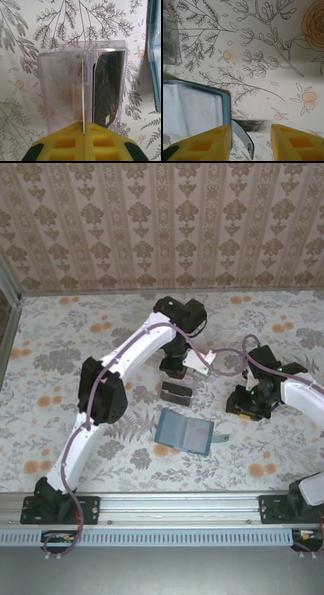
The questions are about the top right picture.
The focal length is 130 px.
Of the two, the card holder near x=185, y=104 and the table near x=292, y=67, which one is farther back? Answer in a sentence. Seen from the camera, of the card holder near x=185, y=104 and the table near x=292, y=67 the further one is the card holder.
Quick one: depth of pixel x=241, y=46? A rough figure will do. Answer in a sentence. From the lens, pixel x=241, y=46 is about 13 centimetres away.
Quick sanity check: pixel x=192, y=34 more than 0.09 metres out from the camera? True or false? True
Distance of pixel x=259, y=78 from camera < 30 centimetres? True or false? True
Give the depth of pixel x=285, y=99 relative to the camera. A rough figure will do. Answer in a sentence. Pixel x=285, y=99 sits 13 centimetres from the camera.
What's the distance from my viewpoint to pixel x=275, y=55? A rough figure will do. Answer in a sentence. In this image, the depth of pixel x=275, y=55 is roughly 12 centimetres.
